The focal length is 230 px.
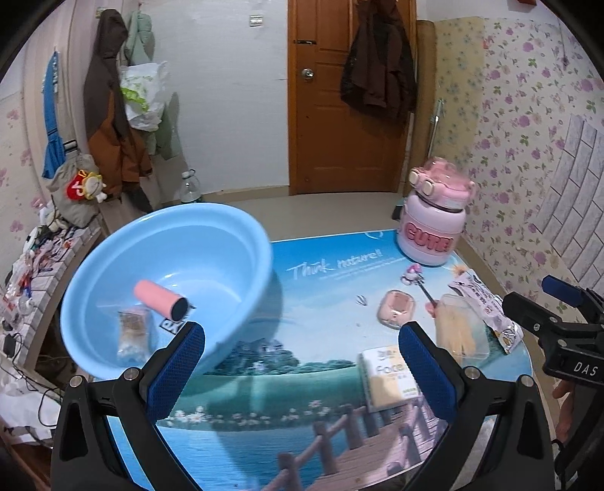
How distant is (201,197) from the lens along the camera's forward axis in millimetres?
1506

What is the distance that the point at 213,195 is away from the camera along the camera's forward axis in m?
1.577

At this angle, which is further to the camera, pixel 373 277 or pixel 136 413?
pixel 373 277

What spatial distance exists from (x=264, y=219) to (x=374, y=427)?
1.383 m

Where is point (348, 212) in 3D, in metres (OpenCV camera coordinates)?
(0.321, -0.297, 1.532)

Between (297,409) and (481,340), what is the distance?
21.7 centimetres

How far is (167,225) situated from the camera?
289mm

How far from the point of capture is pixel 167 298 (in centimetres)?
24.4

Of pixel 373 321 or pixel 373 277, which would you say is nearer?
pixel 373 321

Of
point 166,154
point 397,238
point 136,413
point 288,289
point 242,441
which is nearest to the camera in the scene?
point 136,413

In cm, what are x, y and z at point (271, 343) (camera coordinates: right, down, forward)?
(-3.2, 9.5, 24.0)

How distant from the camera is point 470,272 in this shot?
1.024ft

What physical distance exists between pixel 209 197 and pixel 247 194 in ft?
0.935

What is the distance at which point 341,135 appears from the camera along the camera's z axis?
1.431 m

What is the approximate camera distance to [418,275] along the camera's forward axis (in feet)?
1.059

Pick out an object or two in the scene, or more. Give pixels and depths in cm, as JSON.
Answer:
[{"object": "pink roller", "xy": [161, 298], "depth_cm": 24.6}, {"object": "brown door", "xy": [340, 94], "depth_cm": 123.3}, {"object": "printed sachet", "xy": [485, 310], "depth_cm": 24.9}, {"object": "tall pink bottle", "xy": [434, 219], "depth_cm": 28.5}, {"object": "pink-topped pen", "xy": [419, 281], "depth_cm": 31.1}, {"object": "light blue basin", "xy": [211, 242], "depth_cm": 29.5}]

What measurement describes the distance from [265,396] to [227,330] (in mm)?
98

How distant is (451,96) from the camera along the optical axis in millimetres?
973
